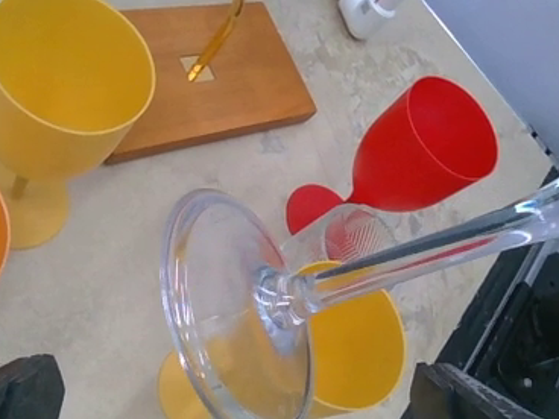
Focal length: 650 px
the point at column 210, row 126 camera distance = 21.1 inches.
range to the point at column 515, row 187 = 30.3 inches.
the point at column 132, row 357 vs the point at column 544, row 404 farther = The point at column 544, row 404.
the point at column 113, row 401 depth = 16.6 inches.
